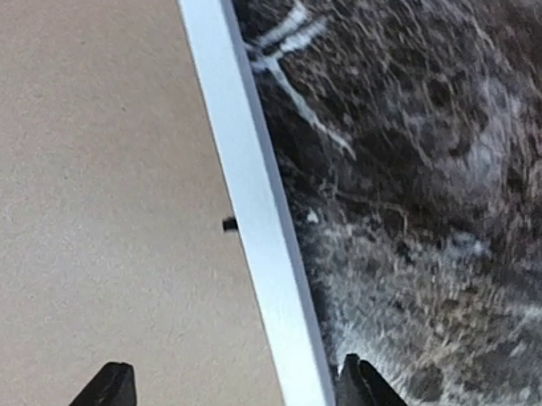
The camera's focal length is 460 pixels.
lateral correction for the brown backing board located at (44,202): Left by 8.8 cm
the brown backing board depth along approach from fingertips: 10.5 cm
